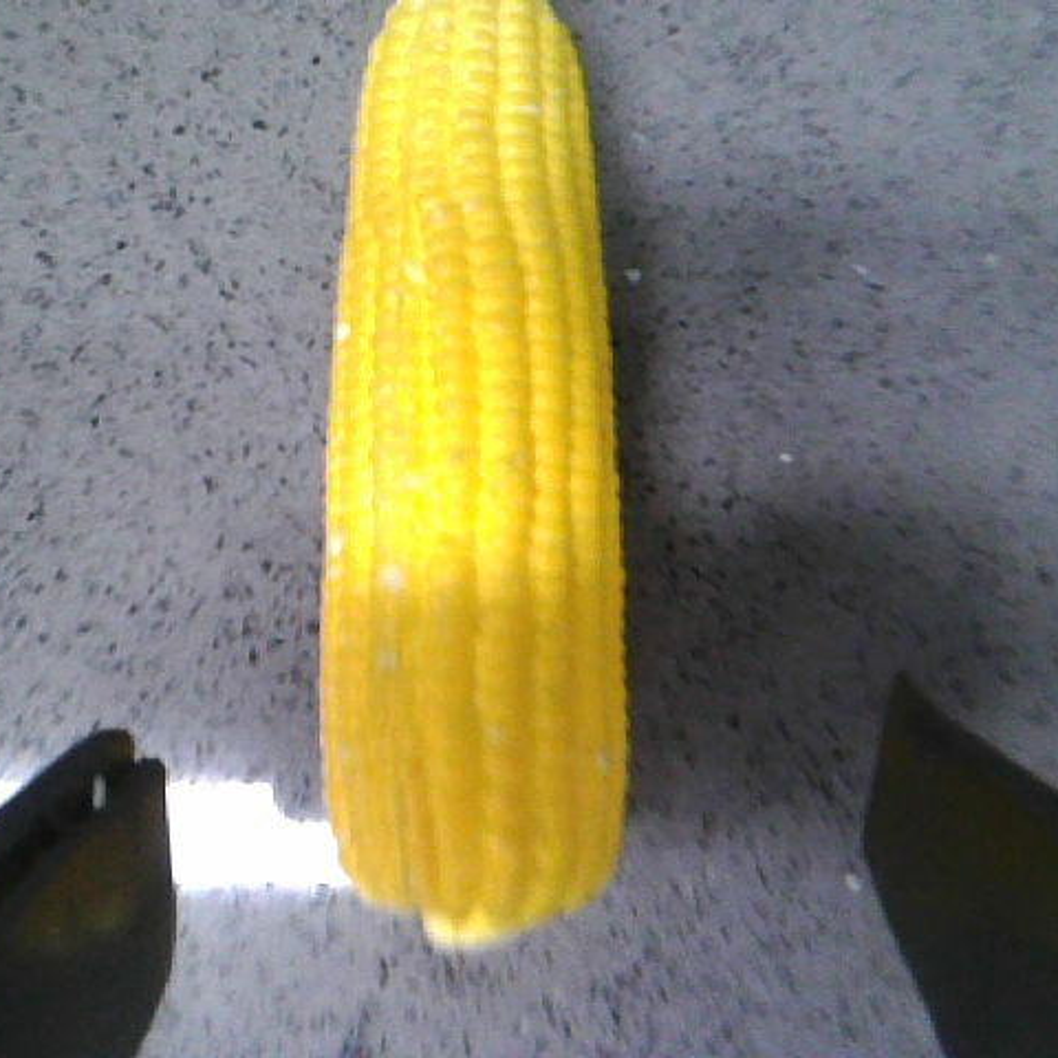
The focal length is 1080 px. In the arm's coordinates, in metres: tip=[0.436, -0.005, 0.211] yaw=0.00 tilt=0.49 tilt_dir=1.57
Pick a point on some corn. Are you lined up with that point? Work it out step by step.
Corn: at (472, 706)
Where the gripper would land: (519, 755)
Gap right in the image ≈ -0.007 m
Gap up in the image ≈ 0.007 m
Image right, in the arm's axes = (cos(yaw), sin(yaw)) = (cos(0.00), sin(0.00)) = (1.000, 0.000)
Image up, in the arm's axes = (-sin(yaw), cos(yaw)) = (0.000, 1.000)
Move = gap right × image right + gap up × image up = -0.007 × (1.000, 0.000) + 0.007 × (0.000, 1.000) = (-0.007, 0.007) m
New position = tip + move = (0.436, -0.005) + (-0.007, 0.007) = (0.429, 0.002) m
Distance to move = √((-0.007)² + 0.007²) = 0.010 m
Lined up (within 0.02 m)? 0.010 < 0.02, so yes
